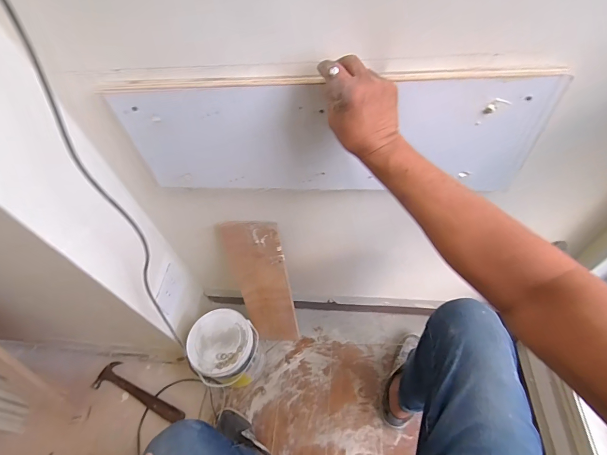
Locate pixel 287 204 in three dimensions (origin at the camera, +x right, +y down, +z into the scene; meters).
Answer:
(-0.043, -0.060, 0.888)

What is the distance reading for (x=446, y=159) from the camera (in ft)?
1.755

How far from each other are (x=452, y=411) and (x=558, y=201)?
20.23 inches

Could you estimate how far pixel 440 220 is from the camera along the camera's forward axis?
13.87 inches

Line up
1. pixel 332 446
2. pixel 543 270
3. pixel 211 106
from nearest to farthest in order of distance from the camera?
pixel 543 270
pixel 211 106
pixel 332 446

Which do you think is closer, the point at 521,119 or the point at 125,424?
the point at 521,119

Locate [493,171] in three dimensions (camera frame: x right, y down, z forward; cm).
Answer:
(30.9, -9.2, 54.0)

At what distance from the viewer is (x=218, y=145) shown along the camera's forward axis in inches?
22.59

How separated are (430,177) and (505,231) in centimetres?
9.5

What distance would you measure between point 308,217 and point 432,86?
1.704ft

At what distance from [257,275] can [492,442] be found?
0.593 metres

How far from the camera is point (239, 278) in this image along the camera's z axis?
34.86 inches

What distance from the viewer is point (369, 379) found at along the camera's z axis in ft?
3.140

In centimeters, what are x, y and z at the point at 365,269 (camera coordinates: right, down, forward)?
(18.2, 12.3, 97.0)

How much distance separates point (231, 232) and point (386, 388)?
61.3 cm

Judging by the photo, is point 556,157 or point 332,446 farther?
point 332,446

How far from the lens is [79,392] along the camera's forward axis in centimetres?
98.7

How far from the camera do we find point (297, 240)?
96.3 centimetres

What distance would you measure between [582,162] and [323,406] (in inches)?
33.77

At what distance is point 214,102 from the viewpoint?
502 mm

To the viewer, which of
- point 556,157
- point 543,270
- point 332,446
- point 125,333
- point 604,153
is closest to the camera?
point 543,270

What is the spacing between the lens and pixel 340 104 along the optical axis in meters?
0.392

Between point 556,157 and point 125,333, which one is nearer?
point 556,157
